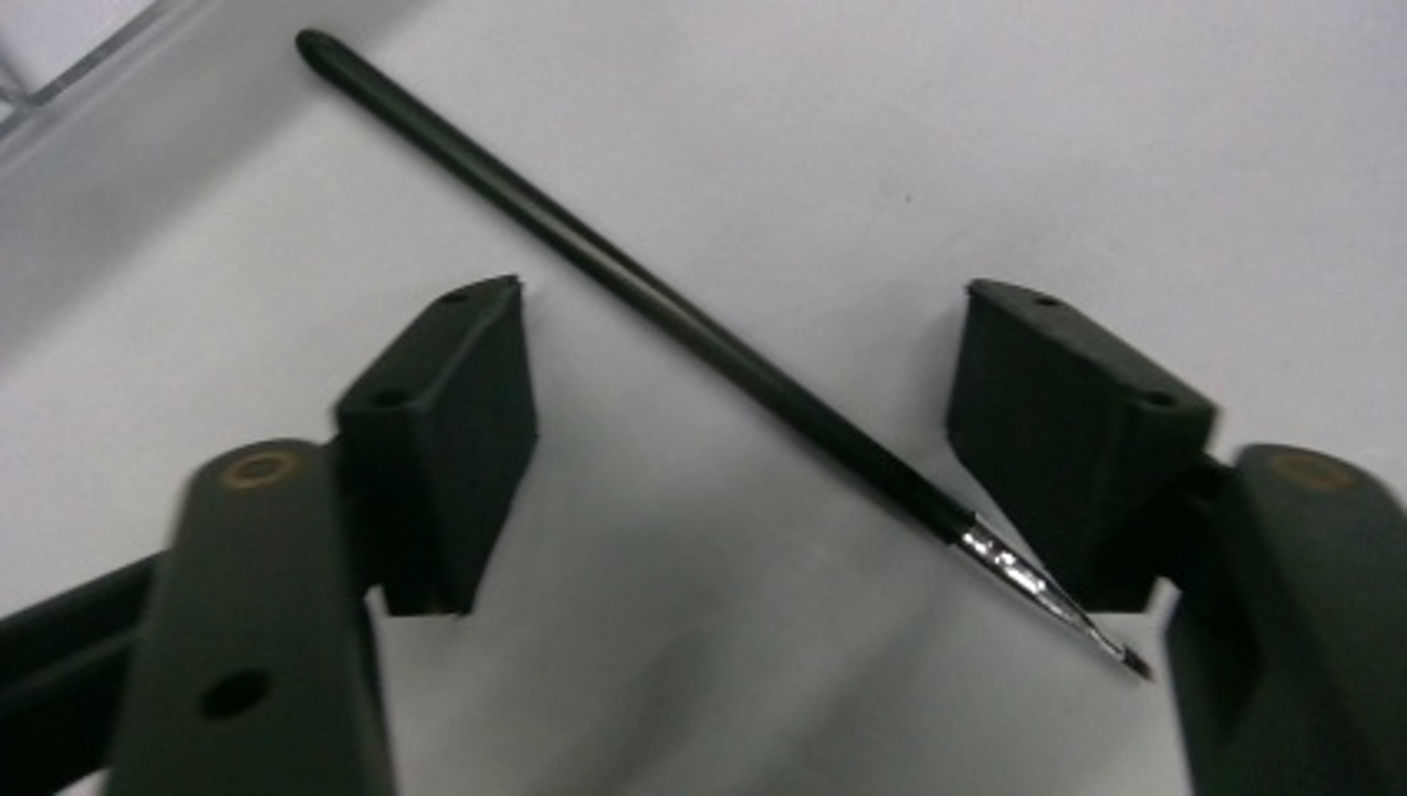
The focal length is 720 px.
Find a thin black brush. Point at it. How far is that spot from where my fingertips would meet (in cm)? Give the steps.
Where the fingertips would meet: pixel (735, 367), depth ≈ 10.8 cm
Thin black brush: pixel (665, 306), depth ≈ 10.3 cm
Ahead = object depth − fingertip depth = 10.3 − 10.8 = -0.5 cm
Right of the fingertips ≈ -1.0 cm
Down from the fingertips ≈ -0.8 cm
Distance = √(ahead² + right² + down²) = √((-0.5)² + (-1.0)² + (-0.8)²) = 1.4 cm
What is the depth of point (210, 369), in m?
0.103
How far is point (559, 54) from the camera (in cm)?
10.3
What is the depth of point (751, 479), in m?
0.106
